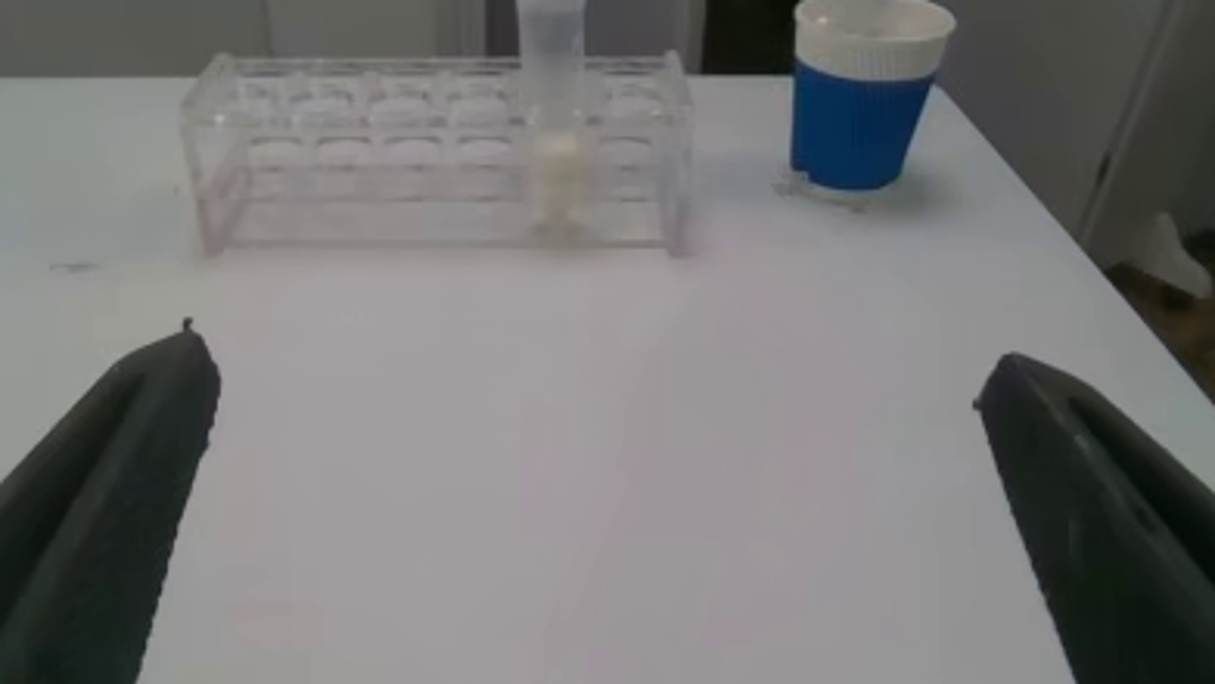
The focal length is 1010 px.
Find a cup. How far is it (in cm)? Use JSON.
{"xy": [871, 32], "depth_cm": 50.1}
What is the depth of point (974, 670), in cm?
30.2
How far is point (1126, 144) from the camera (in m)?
1.524
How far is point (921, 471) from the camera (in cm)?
37.1
